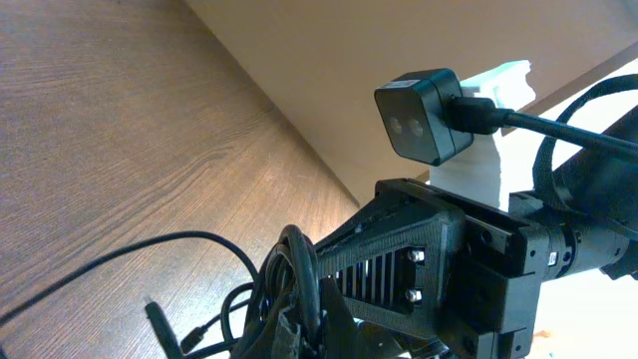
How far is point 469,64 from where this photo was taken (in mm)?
797

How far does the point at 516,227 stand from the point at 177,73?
595mm

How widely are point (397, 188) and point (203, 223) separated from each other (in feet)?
0.99

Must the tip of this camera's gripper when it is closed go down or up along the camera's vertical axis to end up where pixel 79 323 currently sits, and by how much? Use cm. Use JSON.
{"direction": "down", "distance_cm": 7.4}

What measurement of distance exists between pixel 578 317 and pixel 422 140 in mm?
3267

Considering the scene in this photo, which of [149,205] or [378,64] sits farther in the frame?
[378,64]

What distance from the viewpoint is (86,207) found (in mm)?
297

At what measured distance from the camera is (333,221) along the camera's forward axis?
0.74 meters

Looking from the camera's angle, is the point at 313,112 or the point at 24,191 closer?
the point at 24,191

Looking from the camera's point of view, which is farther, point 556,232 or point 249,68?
point 249,68

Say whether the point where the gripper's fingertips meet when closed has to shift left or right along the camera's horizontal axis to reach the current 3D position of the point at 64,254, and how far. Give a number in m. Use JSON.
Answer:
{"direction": "left", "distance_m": 0.206}

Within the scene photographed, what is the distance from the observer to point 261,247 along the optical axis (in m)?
0.47

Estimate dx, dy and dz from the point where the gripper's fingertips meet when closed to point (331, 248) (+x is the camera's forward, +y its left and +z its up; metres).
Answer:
(0.053, -0.006, 0.002)

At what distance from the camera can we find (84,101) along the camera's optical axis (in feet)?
1.22

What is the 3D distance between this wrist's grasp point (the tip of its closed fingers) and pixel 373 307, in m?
0.07

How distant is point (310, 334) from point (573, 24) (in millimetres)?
966

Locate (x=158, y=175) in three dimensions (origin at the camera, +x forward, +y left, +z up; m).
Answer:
(0.395, 0.198, 0.006)

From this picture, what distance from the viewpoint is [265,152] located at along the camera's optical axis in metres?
0.68

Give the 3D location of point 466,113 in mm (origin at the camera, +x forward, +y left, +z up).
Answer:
(144, -65, 30)

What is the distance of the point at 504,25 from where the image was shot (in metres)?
0.75

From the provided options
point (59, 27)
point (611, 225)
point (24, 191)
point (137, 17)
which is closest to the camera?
point (611, 225)

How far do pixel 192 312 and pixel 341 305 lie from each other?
11.76 inches

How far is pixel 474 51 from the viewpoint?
0.79 m

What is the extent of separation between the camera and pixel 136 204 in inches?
13.55

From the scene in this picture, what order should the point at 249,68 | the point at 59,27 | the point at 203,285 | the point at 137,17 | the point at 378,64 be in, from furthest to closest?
1. the point at 249,68
2. the point at 378,64
3. the point at 137,17
4. the point at 59,27
5. the point at 203,285

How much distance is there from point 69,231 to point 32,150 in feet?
0.28

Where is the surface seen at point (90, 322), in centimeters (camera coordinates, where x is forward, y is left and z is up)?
(24.7, 17.7, -11.0)
